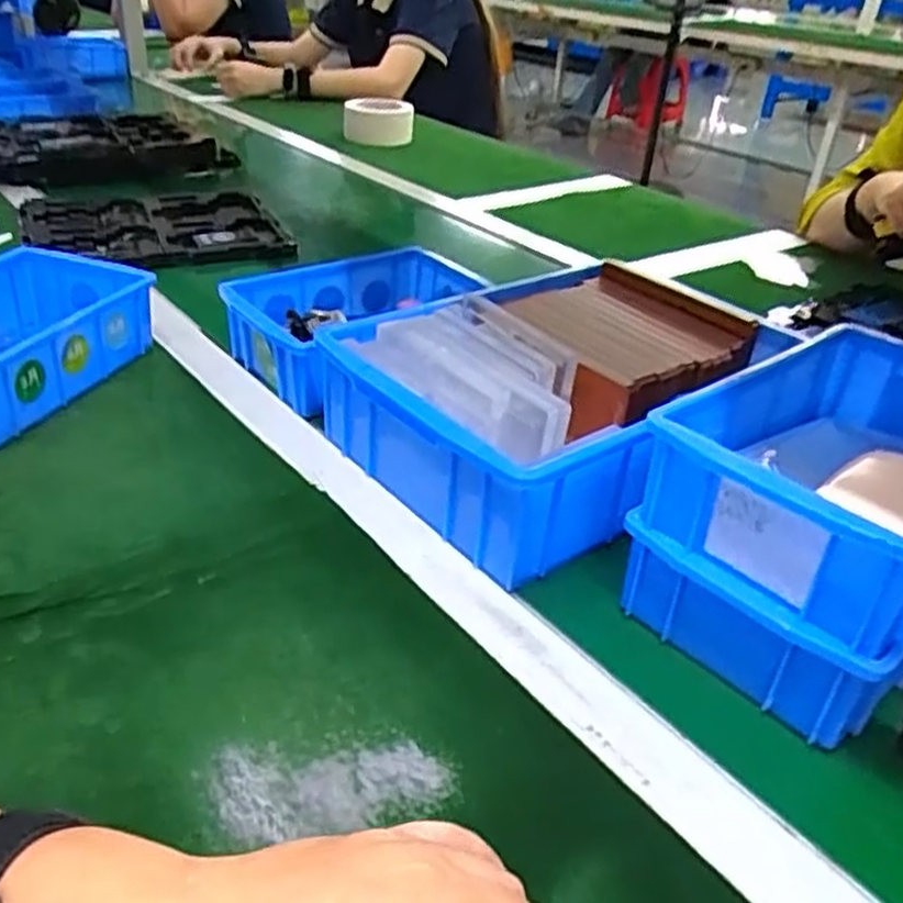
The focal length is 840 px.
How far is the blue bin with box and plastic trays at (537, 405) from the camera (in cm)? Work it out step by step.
Edges: (321, 361), (759, 361)
Actual size ≈ 29.8 cm
Size in the image = 759 − 321 = 438 px
Depth = focal length × actual size ÷ size in the image = 840 × 29.8 ÷ 438 = 57.2 cm
